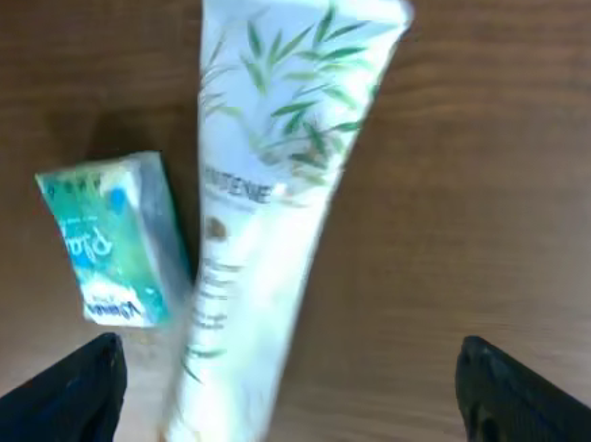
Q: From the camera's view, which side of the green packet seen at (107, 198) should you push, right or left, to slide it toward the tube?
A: Left.
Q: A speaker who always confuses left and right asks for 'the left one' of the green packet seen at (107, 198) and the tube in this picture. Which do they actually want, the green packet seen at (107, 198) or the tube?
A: The tube.
